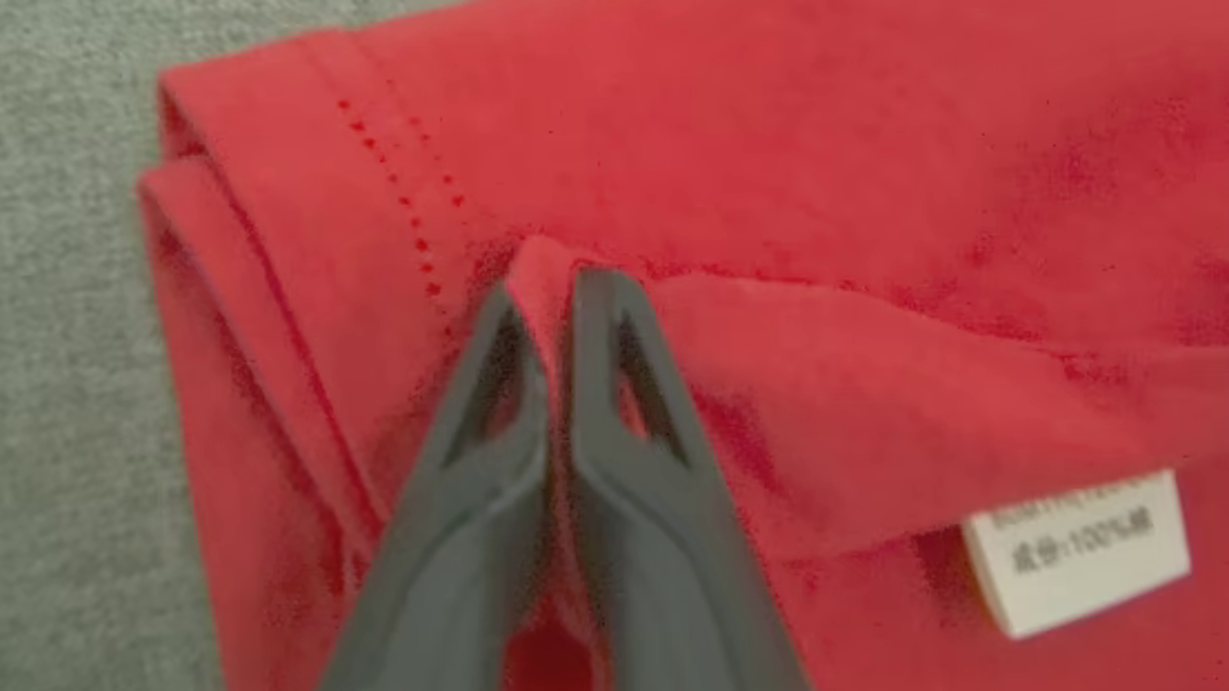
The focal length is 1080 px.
Query: Tell me how wide the label is.
Result: 12 millimetres.
